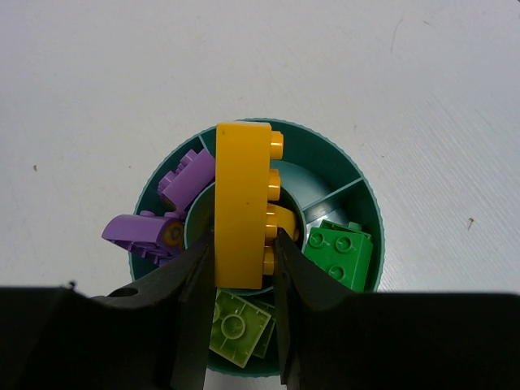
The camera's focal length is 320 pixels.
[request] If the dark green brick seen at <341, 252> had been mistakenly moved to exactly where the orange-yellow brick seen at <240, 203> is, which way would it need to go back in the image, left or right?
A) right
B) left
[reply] A
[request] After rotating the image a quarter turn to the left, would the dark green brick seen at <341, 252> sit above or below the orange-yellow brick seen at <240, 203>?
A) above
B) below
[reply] A
